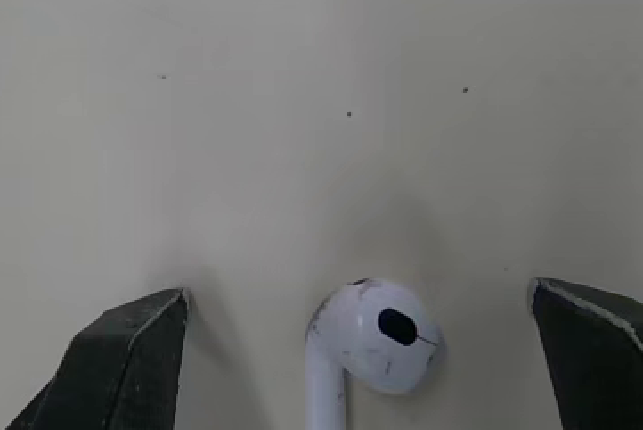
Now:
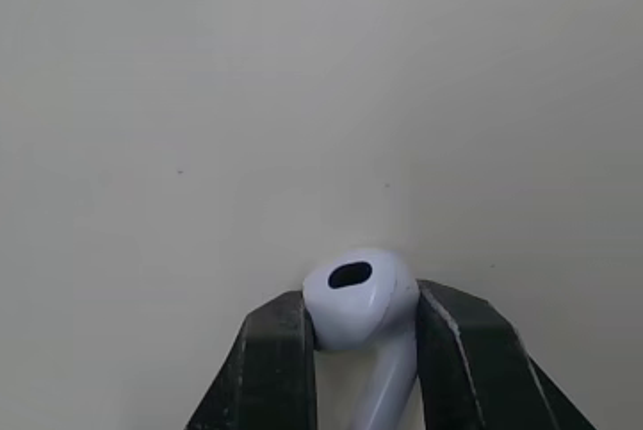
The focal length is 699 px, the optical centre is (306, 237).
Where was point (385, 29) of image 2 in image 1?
[217, 193]
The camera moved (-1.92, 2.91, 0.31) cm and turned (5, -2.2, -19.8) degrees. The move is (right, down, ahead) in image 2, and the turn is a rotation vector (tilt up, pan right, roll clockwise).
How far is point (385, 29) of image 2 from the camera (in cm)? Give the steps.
Same point in image 1: (217, 193)
Lens distortion: small
With the camera's turn undone = (217, 193) rotated by (-5, 2.2, 19.8) degrees = (253, 230)
Disparity in y = 230 − 29 = 201 px
Pixels from centre = 230 − 237 = -7 px
Depth = (focal length × move down − pixels from centre × move ahead) / disparity = (699 × 2.91 − (-7) × 0.31) / 201 = (2034.09 − (-2.17)) / 201 = 2036.26 / 201 = 10.1 cm
